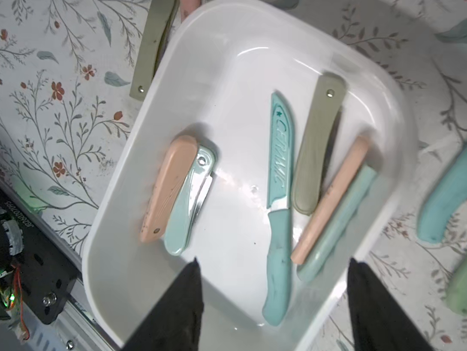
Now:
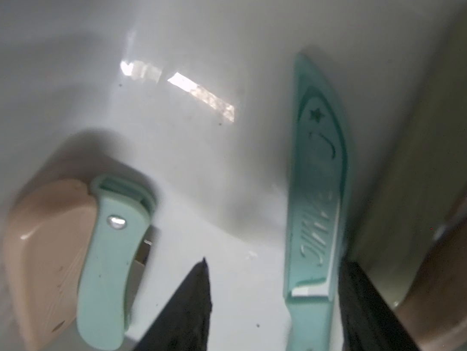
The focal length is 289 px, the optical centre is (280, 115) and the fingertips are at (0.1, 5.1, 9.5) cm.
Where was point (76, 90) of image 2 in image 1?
[199, 103]
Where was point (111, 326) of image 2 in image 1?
[178, 243]
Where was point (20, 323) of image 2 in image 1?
[148, 215]
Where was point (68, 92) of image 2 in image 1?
[196, 103]
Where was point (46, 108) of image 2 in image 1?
[188, 106]
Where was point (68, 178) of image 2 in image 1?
[190, 135]
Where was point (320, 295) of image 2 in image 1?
[282, 208]
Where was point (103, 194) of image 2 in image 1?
[201, 146]
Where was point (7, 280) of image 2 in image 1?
[157, 178]
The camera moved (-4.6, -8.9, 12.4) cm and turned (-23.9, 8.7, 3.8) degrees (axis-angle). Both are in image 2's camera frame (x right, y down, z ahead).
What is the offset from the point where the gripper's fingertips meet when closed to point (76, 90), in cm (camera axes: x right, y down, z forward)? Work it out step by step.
Same point in image 1: (199, 103)
Lens distortion: small
Without the rotation = (199, 103) rotated by (23.9, -8.7, -3.8) degrees = (131, -24)
Parallax in y = -24 - 90 = -114 px
Pixels from centre = -24 - 115 = -139 px
Depth = (focal length * move down - pixels from centre * move ahead) / parallax = (289 * (-8.9) - (-139) * 12.4) / (-114) = (-2572.1 - (-1723.6)) / (-114) = -848.5 / (-114) = 7.4 cm
Right of the camera = (x - centre x) * depth / focal length = (76 - 280) * 7.4 / 289 = -5.2 cm
Down from the camera = (y - centre y) * depth / focal length = (90 - 115) * 7.4 / 289 = -0.6 cm
From the fingertips = (right, down, depth) - fingertips = (-5.2, -0.6, 7.4) - (0.1, 5.1, 9.5) = (-5.3, -5.7, -2.1) cm
Is that point where the fingertips would close? no
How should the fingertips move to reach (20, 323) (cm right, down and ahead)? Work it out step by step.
Same point in image 1: (148, 215)
Lens distortion: small
Without the rotation = (148, 215) rotated by (23.9, -8.7, -3.8) degrees = (104, 104)
Parallax in y = 104 - 323 = -219 px
Pixels from centre = 104 - 115 = -11 px
Depth = (focal length * move down - pixels from centre * move ahead) / parallax = (289 * (-8.9) - (-11) * 12.4) / (-219) = (-2572.1 - (-136.4)) / (-219) = -2435.7 / (-219) = 11.1 cm
Right of the camera: about -10.0 cm
Down from the camera: about 7.5 cm
From the fingertips = (right, down, depth) - fingertips = (-10.0, 7.5, 11.1) - (0.1, 5.1, 9.5) = (-10.1, 2.4, 1.6) cm
Is that point where the fingertips would close? no
